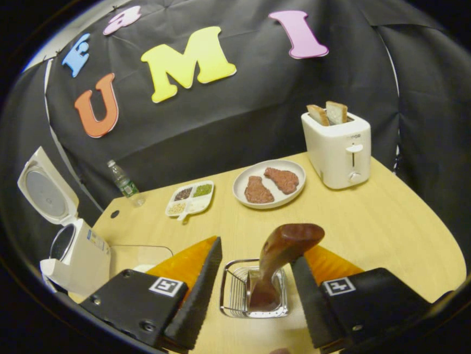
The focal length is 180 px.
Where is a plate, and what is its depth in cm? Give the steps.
Location: (284, 165)
Edge pixels: (233, 194), (305, 174)
Size in pixels = sqrt((305 - 233)^2 + (194 - 174)^2) = 75 px
Real size ≈ 20.0 cm
Distance from the camera = focal length * real size / size in pixels = 180 * 20.0 / 75 = 48.0 cm
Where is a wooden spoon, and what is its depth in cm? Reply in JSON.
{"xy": [293, 237], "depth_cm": 8.8}
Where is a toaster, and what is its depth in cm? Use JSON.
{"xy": [337, 143], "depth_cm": 31.8}
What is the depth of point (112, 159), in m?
0.646
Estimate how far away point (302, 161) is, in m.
0.541
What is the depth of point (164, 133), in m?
0.628
